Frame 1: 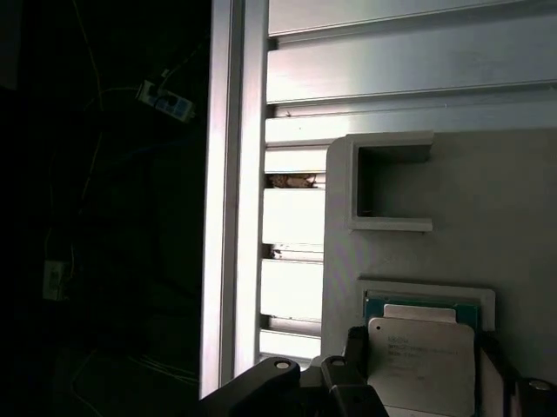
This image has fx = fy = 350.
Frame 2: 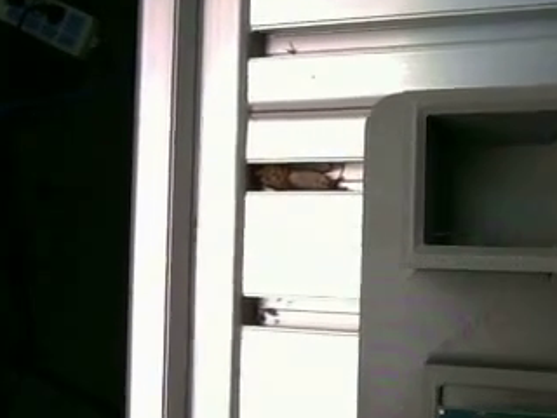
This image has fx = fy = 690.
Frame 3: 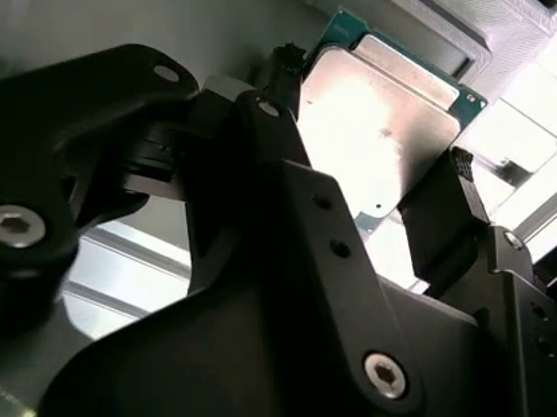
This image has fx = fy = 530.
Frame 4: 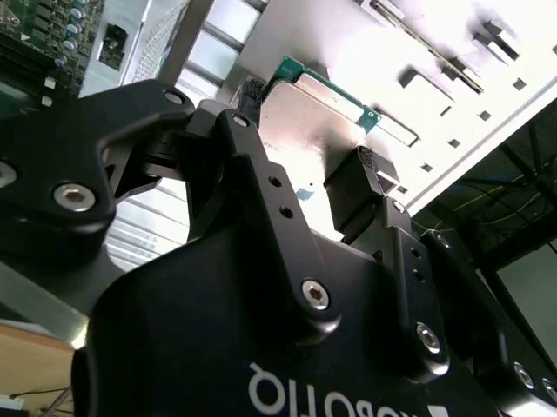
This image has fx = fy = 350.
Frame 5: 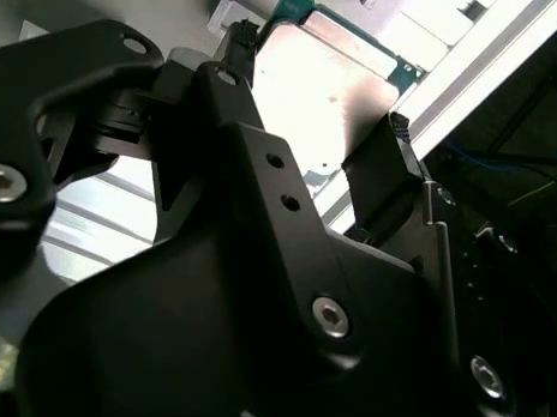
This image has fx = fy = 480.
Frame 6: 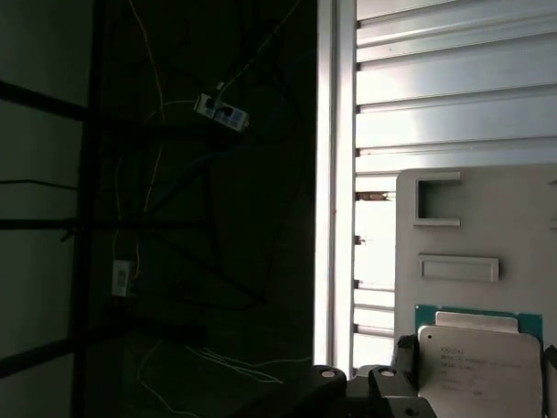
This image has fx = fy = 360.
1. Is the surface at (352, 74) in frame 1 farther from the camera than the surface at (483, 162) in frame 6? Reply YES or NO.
NO
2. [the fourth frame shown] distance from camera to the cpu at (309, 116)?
144 mm
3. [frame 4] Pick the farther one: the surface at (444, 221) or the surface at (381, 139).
The surface at (444, 221)
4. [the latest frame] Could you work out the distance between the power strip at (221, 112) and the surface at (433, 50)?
1112 mm
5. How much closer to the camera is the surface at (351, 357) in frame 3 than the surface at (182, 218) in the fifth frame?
35 mm
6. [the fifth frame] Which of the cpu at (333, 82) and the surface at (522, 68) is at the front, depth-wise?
The cpu at (333, 82)
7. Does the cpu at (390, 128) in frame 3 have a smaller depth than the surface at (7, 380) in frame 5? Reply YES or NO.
NO
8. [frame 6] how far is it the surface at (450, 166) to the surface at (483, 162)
22 mm
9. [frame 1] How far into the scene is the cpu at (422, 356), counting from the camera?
154 mm
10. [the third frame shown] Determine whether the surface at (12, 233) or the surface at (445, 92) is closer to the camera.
The surface at (12, 233)
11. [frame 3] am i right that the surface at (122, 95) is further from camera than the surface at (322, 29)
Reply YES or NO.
NO
